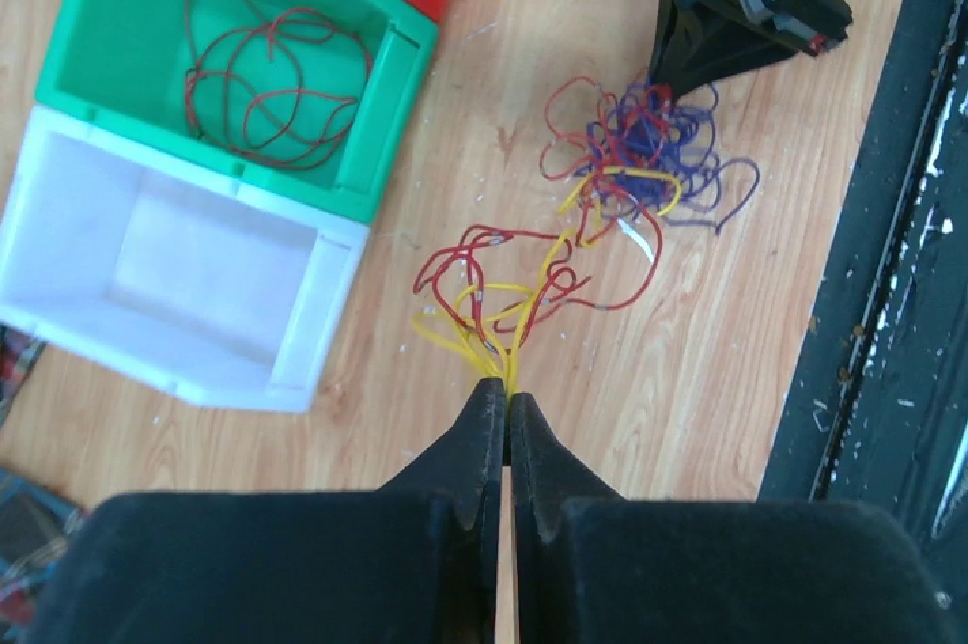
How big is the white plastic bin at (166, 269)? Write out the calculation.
True size ≈ 18.6 cm
Opposite edges: (6, 213), (332, 334)
Size in pixels = √((332 - 6)² + (334 - 213)²) = 348 px
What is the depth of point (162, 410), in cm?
40.1
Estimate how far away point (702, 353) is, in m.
0.357
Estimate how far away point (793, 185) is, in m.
0.345
